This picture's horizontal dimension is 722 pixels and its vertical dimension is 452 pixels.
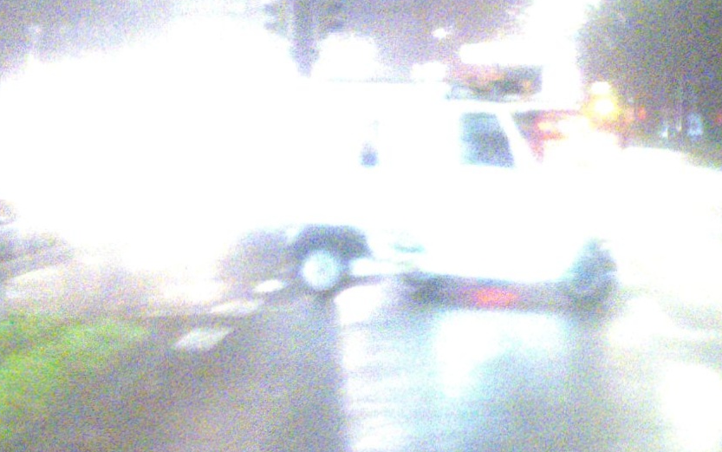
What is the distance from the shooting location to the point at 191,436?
46.5 feet

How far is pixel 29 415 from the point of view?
13557 millimetres

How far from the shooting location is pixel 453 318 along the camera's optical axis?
76.2 feet

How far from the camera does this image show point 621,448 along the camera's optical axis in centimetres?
1363

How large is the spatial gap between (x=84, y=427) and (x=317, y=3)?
104 feet

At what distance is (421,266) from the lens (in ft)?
79.0

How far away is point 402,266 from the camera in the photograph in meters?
24.1

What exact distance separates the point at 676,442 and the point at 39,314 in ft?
18.9

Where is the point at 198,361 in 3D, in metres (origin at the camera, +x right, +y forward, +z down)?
(-0.98, 18.22, 0.82)

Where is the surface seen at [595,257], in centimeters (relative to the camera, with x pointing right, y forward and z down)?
(182, 2302, 24)

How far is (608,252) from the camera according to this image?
23.1 m

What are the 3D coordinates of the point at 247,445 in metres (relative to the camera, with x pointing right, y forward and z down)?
(-0.52, 13.71, 1.00)

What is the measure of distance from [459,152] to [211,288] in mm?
2718

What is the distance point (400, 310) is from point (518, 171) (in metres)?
1.66

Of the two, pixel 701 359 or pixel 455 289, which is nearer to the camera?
pixel 701 359

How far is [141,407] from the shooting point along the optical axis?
1504 cm

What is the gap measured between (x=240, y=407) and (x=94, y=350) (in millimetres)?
1391

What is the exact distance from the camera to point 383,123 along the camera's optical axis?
23.5 meters

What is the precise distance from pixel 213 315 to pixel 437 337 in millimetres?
2416

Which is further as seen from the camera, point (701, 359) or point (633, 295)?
point (633, 295)
